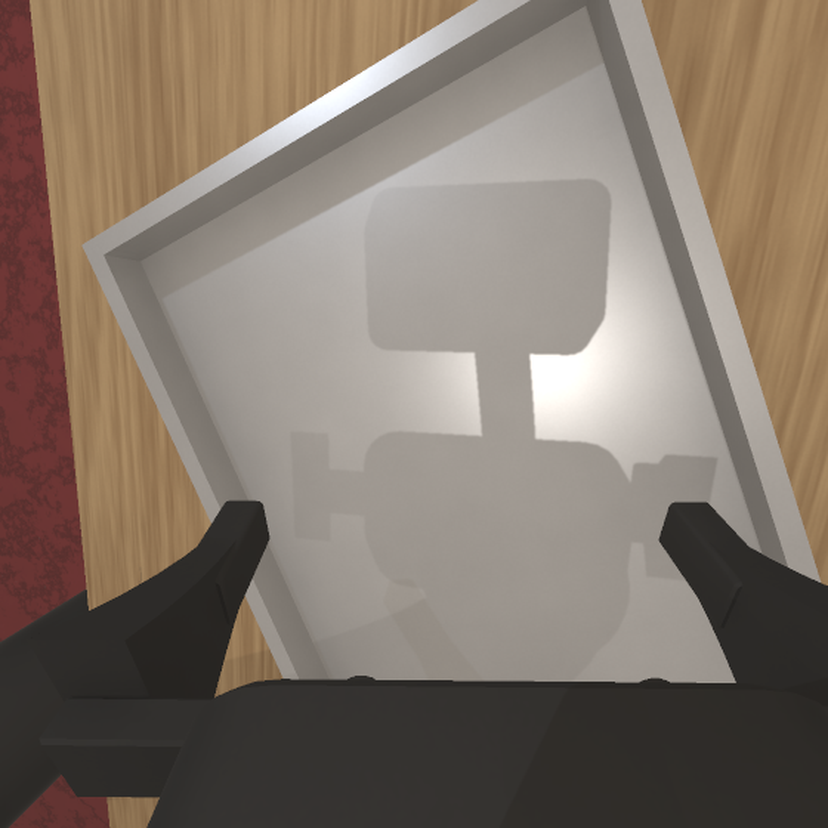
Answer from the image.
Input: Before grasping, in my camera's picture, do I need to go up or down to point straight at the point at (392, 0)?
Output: up
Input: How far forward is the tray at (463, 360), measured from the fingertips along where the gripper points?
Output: 4.1 cm
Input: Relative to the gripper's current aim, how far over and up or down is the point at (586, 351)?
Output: right: 3.5 cm; up: 3.0 cm
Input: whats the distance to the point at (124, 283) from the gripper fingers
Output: 12.5 cm
